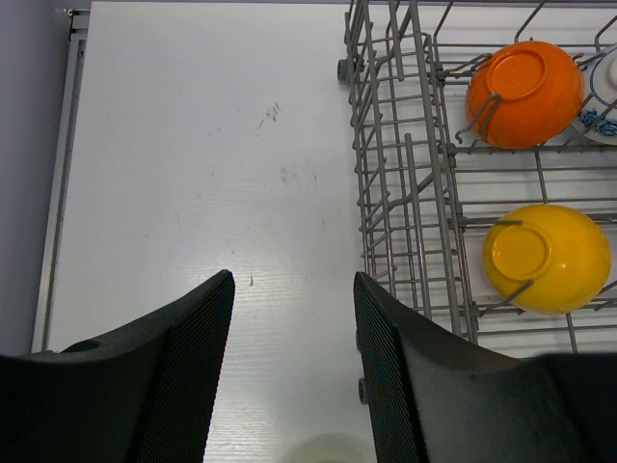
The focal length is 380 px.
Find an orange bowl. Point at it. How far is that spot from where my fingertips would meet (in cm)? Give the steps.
Where the fingertips would meet: pixel (291, 278), depth ~ 14.9 cm
Orange bowl: pixel (536, 77), depth ~ 36.6 cm
Ahead = object depth - fingertip depth = 36.6 - 14.9 = 21.7 cm
Right of the fingertips ~ 23.1 cm
Down from the fingertips ~ -17.1 cm
Total distance = sqrt(ahead**2 + right**2 + down**2) = sqrt(21.7**2 + 23.1**2 + (-17.1)**2) = 36.0 cm
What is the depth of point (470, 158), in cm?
47.8
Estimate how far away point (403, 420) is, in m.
0.07
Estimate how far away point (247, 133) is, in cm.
47.6
